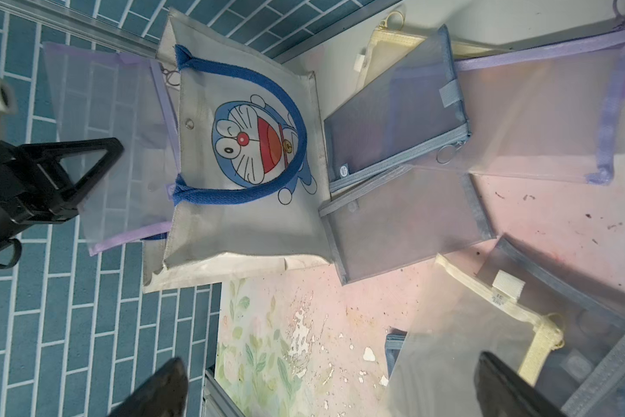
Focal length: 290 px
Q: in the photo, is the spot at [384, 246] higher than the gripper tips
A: yes
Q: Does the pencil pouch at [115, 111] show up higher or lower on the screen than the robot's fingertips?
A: higher
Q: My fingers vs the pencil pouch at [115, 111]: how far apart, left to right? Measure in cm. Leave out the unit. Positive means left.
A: 22.3
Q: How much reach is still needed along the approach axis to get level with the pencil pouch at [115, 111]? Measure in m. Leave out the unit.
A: 0.250
